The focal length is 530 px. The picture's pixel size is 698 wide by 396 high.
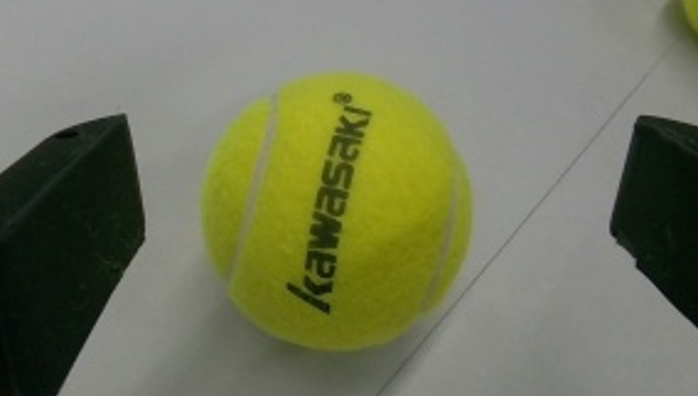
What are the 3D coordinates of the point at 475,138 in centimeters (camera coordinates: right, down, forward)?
(4.6, -2.2, 19.4)

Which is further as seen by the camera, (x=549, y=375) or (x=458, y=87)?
(x=458, y=87)

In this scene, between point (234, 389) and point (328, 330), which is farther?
point (234, 389)

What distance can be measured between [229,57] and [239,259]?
3.97 inches

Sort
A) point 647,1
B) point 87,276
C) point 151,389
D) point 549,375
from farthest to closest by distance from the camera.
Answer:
point 647,1 > point 549,375 > point 151,389 > point 87,276

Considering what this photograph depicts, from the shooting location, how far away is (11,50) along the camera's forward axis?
171 mm

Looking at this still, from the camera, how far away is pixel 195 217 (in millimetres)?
157

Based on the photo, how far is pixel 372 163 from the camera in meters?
0.104

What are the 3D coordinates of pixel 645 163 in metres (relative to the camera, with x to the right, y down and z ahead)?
(0.049, -0.006, 0.088)

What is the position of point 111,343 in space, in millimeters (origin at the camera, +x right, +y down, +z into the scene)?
(-61, 37, 136)

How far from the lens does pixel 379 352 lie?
15.0 centimetres

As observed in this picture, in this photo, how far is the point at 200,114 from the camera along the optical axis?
17.4cm

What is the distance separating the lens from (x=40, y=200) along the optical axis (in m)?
0.067

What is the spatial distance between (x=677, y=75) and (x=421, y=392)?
0.189 m

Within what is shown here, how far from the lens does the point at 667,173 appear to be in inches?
3.29

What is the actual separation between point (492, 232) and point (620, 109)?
90 mm

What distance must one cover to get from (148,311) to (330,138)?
0.075 metres

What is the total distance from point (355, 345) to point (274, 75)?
0.353 feet

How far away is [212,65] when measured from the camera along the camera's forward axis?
185mm

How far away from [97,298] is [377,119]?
61 mm

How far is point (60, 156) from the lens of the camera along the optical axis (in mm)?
77

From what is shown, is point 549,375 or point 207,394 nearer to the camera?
point 207,394

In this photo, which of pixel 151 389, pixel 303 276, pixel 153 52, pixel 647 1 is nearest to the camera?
pixel 303 276
